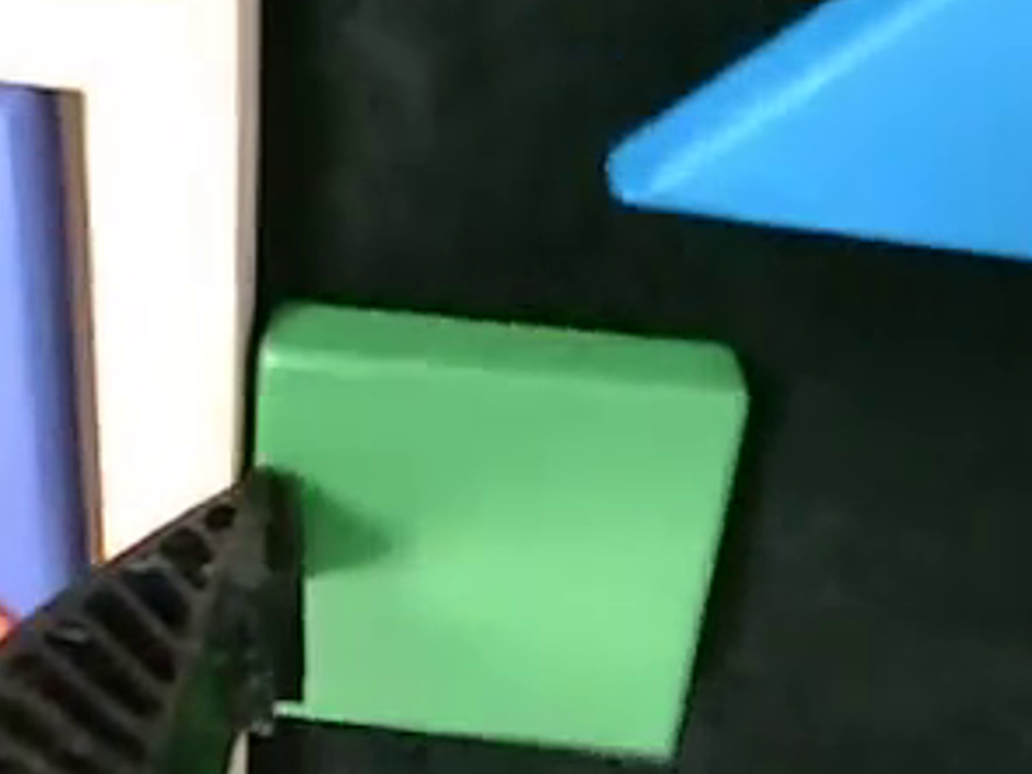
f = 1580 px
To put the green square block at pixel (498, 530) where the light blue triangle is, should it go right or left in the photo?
right

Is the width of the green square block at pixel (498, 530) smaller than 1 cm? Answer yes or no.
no

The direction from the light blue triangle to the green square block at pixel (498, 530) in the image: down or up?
down

